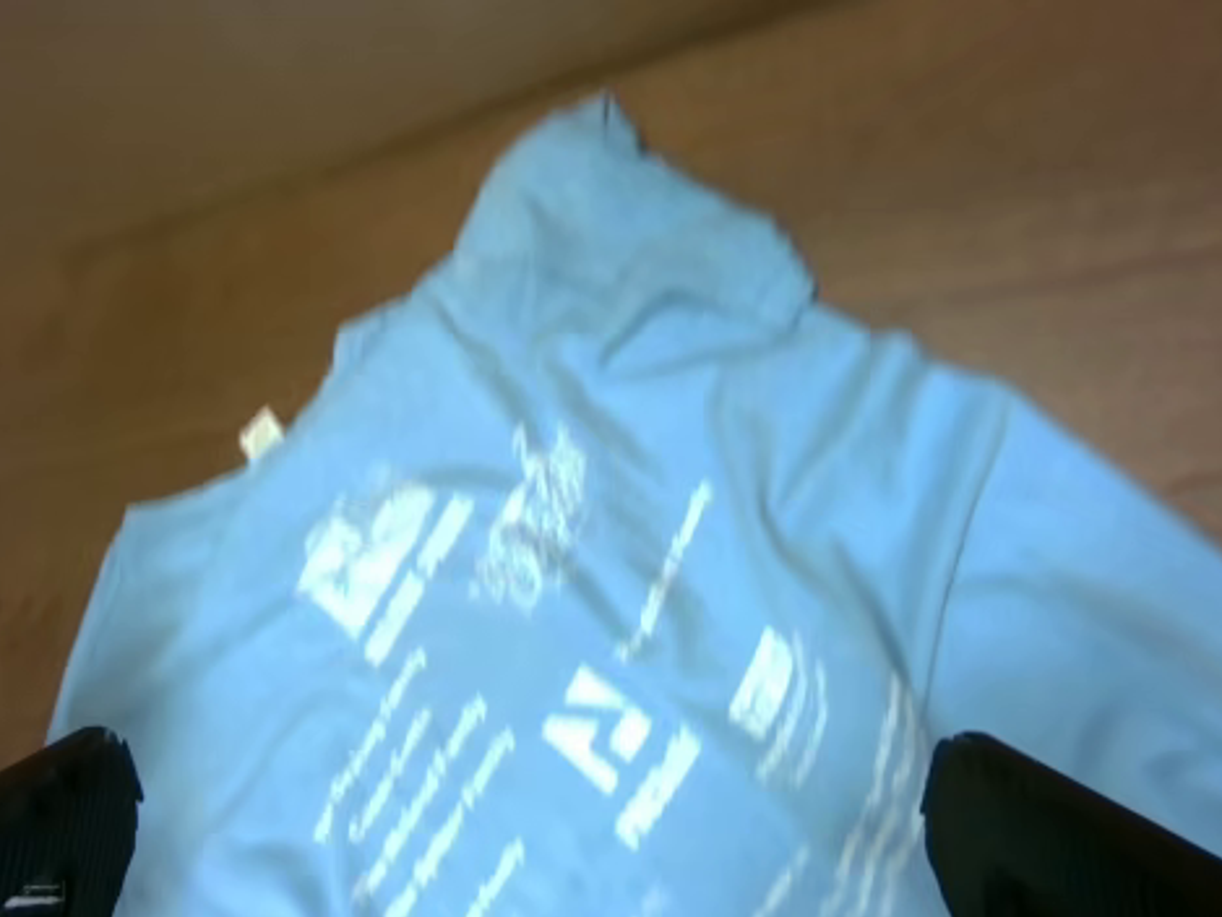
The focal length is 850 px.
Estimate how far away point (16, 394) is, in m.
0.612
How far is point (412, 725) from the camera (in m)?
0.421
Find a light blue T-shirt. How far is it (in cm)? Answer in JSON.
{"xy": [532, 663], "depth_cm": 40.3}
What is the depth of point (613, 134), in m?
0.453
